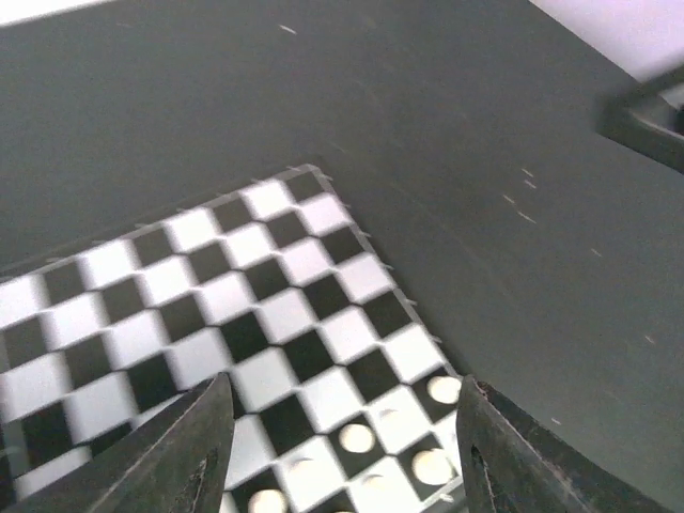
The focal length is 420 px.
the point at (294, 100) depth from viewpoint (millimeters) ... 415
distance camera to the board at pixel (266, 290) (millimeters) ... 298
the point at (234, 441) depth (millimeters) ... 249
